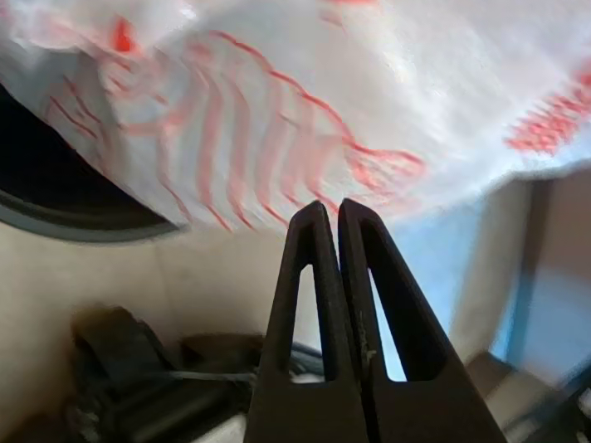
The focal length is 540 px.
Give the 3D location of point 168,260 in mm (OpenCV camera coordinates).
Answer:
(-156, 47, 654)

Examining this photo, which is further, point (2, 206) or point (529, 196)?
point (529, 196)

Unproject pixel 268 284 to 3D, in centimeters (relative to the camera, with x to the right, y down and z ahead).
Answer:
(-3.9, 9.0, 77.0)

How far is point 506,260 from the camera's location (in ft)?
4.154

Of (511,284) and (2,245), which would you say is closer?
(2,245)

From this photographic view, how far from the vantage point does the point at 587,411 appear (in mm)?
478

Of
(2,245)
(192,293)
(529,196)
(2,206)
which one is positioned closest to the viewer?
(2,206)

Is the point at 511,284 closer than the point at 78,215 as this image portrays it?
No

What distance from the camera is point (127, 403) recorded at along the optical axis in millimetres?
439

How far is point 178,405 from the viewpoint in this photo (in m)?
0.435

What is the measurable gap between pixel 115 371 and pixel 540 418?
388 mm

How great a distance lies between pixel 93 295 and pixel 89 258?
48 millimetres

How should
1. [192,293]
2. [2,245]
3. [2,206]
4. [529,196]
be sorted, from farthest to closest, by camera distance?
1. [529,196]
2. [192,293]
3. [2,245]
4. [2,206]

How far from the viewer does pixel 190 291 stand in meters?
0.690

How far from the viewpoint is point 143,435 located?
419 millimetres

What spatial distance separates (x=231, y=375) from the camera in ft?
1.503

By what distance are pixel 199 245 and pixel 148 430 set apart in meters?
0.291

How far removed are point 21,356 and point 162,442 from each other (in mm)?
243

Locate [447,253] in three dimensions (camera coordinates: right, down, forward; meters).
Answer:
(0.303, 0.064, 1.082)

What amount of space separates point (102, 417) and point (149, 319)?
248mm

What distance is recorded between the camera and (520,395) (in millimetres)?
1222

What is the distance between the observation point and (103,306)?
2.022 ft

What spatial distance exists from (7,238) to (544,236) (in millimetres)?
1121
